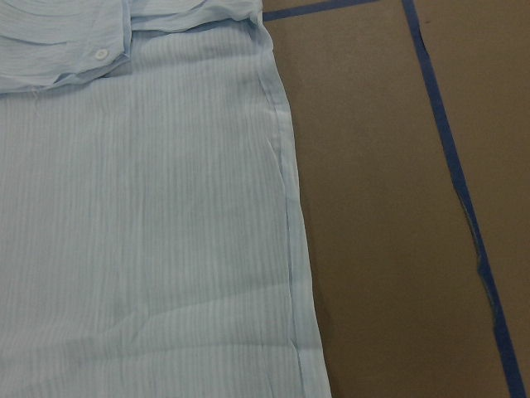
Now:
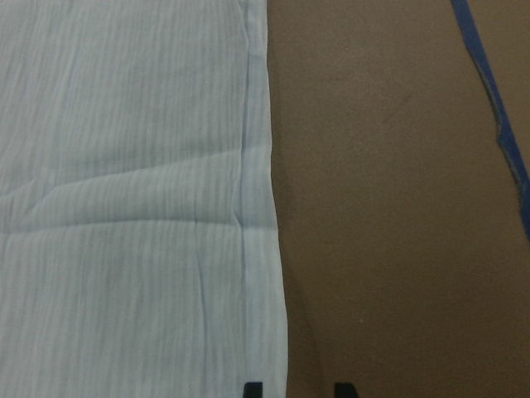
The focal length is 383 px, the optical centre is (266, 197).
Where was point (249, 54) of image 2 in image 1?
[286, 195]
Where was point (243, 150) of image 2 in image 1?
[291, 284]
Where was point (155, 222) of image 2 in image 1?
[232, 346]
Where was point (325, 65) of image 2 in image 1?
[347, 205]
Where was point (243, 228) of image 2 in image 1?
[297, 350]
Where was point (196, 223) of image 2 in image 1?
[263, 346]
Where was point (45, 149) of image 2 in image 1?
[136, 285]
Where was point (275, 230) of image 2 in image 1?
[321, 351]
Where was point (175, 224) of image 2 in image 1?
[247, 347]
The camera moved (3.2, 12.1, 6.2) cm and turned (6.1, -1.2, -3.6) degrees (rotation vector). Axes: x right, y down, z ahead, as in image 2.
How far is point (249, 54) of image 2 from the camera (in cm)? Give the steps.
Same point in image 1: (286, 195)
Lens distortion: small
Without the rotation = (286, 195) rotated by (-6.1, 1.2, 3.6) degrees = (293, 237)
Parallax in y = 237 - 54 = 183 px
Pixels from centre = 237 - 197 = 40 px
Depth = (focal length · move down - pixels from centre · move ahead) / parallax = (383 · 12.1 - 40 · 6.2) / 183 = (4634.3 - 248) / 183 = 4386.3 / 183 = 24.0 cm
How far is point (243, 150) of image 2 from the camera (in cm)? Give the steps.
Same point in image 1: (291, 284)
Lens distortion: small
Without the rotation = (291, 284) rotated by (-6.1, 1.2, 3.6) degrees = (293, 330)
Parallax in y = 330 - 150 = 180 px
Pixels from centre = 330 - 197 = 133 px
Depth = (focal length · move down - pixels from centre · move ahead) / parallax = (383 · 12.1 - 133 · 6.2) / 180 = (4634.3 - 824.6) / 180 = 3809.7 / 180 = 21.2 cm
